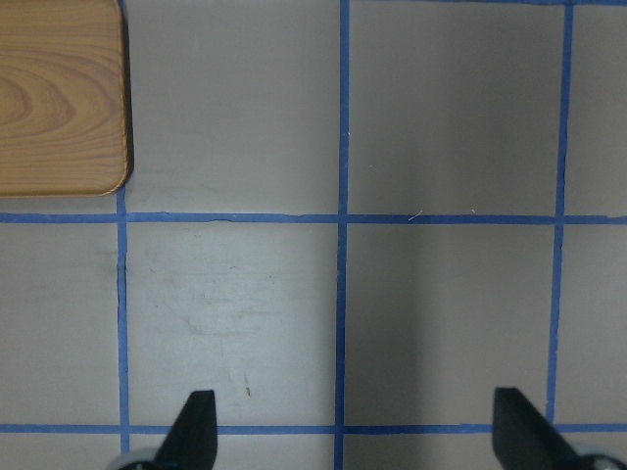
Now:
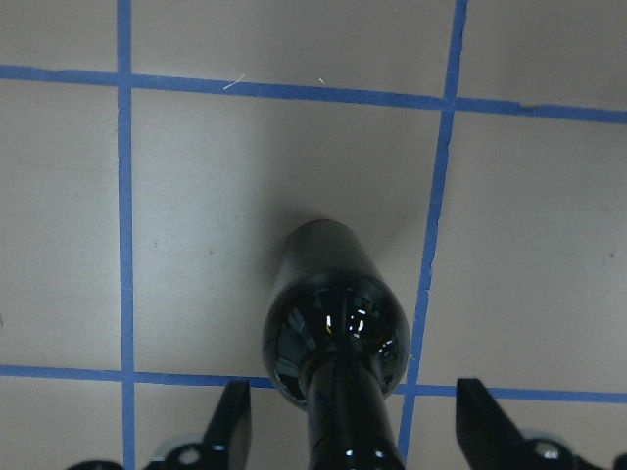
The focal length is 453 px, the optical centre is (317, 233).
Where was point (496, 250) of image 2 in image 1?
[602, 318]
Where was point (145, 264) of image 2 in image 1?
[354, 343]
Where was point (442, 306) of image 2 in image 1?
[567, 362]
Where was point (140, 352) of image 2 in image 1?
[348, 409]
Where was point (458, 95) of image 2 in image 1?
[564, 214]
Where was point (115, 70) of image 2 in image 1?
[336, 212]
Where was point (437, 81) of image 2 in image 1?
[550, 206]
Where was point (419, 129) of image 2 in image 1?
[541, 238]
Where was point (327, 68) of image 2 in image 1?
[477, 202]
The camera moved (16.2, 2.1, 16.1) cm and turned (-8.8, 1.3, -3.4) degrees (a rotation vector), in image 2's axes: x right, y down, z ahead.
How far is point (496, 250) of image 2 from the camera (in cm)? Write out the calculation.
Same point in image 1: (602, 318)
Lens distortion: small
Without the rotation = (602, 318) rotated by (8.8, -1.3, 3.4) degrees = (579, 263)
Disparity in x = 579 − 496 = 83 px
Pixels from centre = 579 − 317 = 262 px
Depth = (focal length × move right − pixels from centre × move ahead) / disparity = (453 × 16.2 − 262 × 16.1) / 83 = (7338.6 − 4218.2) / 83 = 3120.4 / 83 = 37.6 cm
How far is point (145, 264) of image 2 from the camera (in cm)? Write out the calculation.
Same point in image 1: (354, 343)
Lens distortion: small
Without the rotation = (354, 343) rotated by (8.8, -1.3, 3.4) degrees = (338, 273)
Disparity in x = 338 − 145 = 193 px
Pixels from centre = 338 − 317 = 21 px
Depth = (focal length × move right − pixels from centre × move ahead) / disparity = (453 × 16.2 − 21 × 16.1) / 193 = (7338.6 − 338.1) / 193 = 7000.5 / 193 = 36.3 cm
